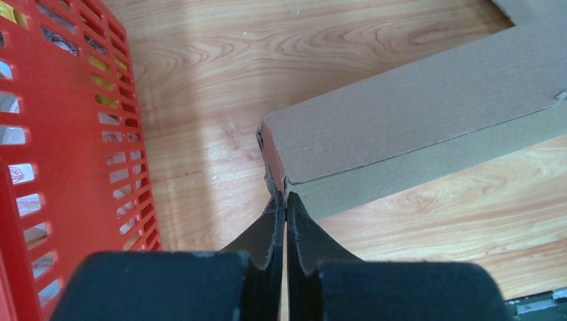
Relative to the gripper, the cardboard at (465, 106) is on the right.
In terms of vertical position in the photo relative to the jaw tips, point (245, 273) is further down.
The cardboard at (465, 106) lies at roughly 169mm from the camera.
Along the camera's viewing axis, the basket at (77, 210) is 177mm out.
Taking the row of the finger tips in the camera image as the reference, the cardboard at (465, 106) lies above it.
